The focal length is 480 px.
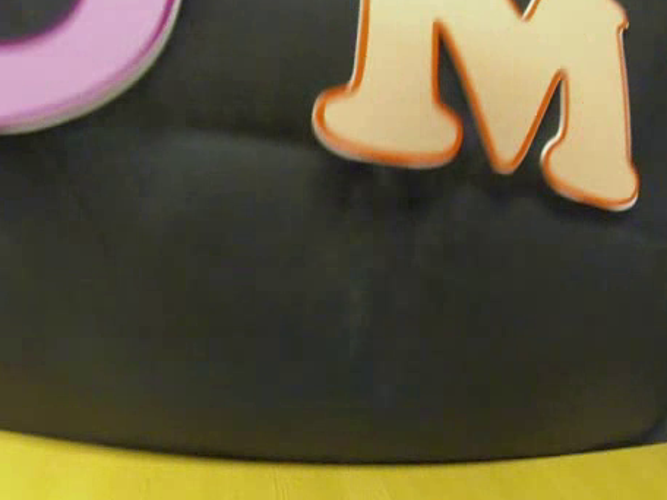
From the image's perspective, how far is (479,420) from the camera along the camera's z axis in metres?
0.430

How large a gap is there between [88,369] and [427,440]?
332 mm

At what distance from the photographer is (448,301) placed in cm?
37.8

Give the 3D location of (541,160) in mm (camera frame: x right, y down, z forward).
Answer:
(177, -92, 362)

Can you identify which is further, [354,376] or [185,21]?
[354,376]

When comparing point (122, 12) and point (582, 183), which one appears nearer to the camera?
point (122, 12)

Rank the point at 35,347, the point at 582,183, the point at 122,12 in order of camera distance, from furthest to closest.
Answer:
the point at 582,183
the point at 35,347
the point at 122,12

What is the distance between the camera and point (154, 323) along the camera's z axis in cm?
33.0

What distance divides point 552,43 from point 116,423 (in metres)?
0.552

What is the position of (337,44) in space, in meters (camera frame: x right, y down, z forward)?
(0.011, -0.167, 0.306)

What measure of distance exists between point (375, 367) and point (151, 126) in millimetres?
277

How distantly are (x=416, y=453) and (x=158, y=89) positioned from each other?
434mm

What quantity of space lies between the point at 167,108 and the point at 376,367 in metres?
0.282

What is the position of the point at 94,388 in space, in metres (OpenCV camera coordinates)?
(-0.198, 0.127, 0.335)

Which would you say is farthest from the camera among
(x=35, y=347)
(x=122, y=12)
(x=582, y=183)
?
(x=582, y=183)

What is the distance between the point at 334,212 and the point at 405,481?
0.997 ft

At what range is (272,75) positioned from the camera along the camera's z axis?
301mm

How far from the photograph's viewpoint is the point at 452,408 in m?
0.417

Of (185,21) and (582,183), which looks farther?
(582,183)

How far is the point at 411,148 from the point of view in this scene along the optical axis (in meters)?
0.334

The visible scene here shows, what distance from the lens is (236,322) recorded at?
0.344 m

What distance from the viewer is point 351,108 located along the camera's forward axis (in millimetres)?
317

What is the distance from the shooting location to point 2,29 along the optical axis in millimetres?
239
